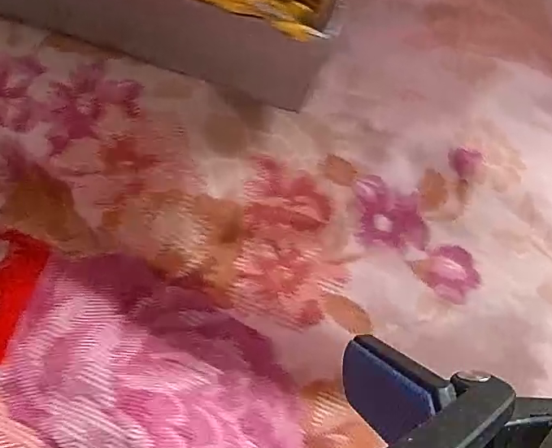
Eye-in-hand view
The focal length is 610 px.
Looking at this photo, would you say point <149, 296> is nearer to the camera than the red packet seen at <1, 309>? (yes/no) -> No
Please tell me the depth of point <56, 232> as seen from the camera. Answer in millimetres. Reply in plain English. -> Roughly 217 millimetres from the viewpoint.
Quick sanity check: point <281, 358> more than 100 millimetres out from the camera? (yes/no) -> Yes
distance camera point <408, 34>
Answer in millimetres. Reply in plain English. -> Estimated at 281 millimetres.
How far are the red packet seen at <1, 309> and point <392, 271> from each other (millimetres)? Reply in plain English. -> roughly 140 millimetres
